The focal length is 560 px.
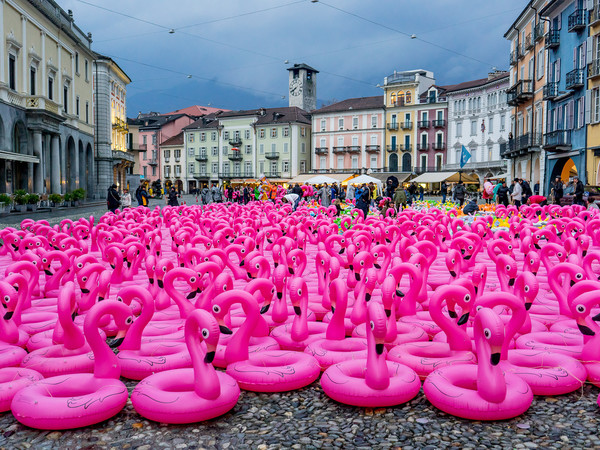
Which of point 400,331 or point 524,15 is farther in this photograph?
point 524,15

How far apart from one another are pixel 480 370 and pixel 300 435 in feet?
5.17

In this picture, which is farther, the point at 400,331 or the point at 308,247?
the point at 308,247

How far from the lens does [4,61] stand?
2938cm

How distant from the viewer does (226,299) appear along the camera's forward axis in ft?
16.9

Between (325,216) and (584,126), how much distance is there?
650 inches

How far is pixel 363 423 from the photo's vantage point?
4637mm

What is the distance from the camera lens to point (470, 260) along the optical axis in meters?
10.4

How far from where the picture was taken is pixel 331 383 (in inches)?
197

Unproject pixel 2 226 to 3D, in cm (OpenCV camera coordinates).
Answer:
(-985, 5, 1855)

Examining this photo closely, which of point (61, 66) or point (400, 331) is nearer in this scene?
point (400, 331)

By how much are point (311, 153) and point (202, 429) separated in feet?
223

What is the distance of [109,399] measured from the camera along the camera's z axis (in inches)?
179

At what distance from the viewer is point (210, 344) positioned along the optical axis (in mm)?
4508

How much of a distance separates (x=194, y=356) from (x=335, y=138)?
214ft

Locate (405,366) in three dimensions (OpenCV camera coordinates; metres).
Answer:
(1.00, 1.34, 5.29)

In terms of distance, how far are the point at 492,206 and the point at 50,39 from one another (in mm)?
30310

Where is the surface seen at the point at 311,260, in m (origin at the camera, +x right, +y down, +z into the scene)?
(0.26, 0.79, 12.49)

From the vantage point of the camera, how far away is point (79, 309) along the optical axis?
7.34 m

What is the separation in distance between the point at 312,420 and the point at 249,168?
70.0 metres

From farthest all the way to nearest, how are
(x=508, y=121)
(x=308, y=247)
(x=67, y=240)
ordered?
1. (x=508, y=121)
2. (x=308, y=247)
3. (x=67, y=240)

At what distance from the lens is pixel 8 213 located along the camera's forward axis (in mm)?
24438

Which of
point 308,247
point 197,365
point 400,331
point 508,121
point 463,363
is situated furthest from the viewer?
point 508,121
